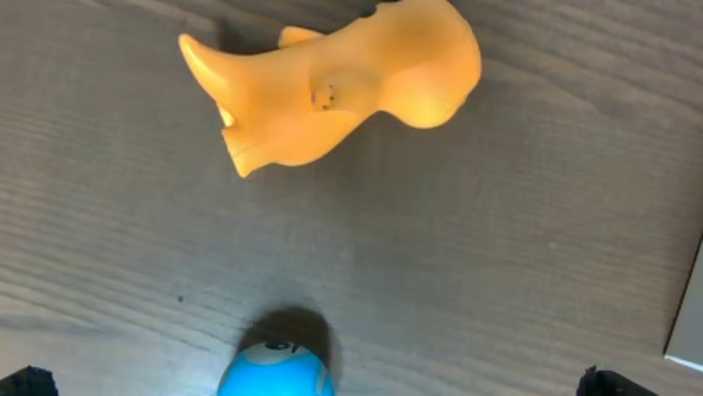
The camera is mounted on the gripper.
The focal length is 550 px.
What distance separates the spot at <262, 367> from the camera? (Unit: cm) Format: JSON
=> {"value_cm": 25.7}
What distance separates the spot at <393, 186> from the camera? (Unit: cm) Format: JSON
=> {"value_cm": 32.0}
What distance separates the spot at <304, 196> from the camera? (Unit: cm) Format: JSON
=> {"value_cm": 31.5}
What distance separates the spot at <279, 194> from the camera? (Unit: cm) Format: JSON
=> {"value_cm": 31.4}
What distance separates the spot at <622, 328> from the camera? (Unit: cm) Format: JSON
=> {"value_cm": 32.6}
